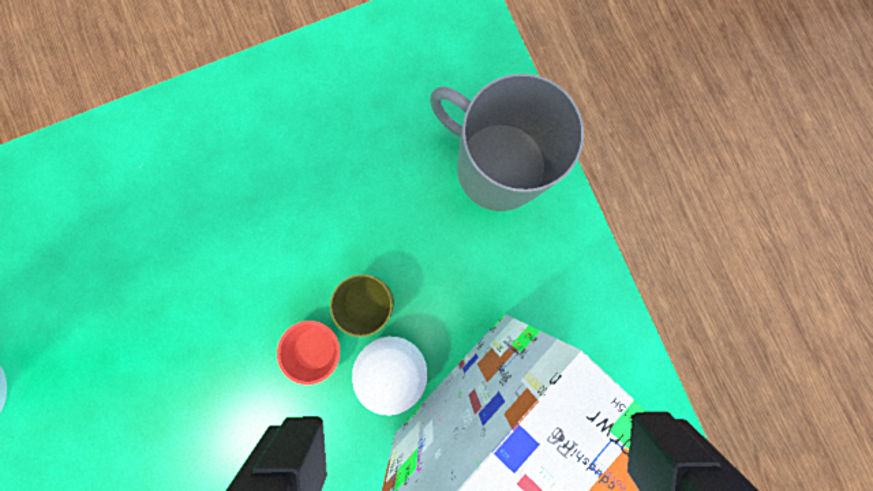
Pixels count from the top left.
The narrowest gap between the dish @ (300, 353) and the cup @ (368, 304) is 0.013 m.
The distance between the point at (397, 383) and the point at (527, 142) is 0.263 m.
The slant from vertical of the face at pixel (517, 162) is 90°.
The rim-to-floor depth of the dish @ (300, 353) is 0.019 m.
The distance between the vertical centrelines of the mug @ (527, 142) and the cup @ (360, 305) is 0.190 m.
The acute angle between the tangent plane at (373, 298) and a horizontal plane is 0°.
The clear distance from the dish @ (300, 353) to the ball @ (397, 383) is 0.017 m.
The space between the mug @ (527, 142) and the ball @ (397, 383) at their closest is 0.147 m.
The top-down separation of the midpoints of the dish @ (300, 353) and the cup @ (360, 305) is 0.068 m.
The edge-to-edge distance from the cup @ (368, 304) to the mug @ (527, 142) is 0.117 m.
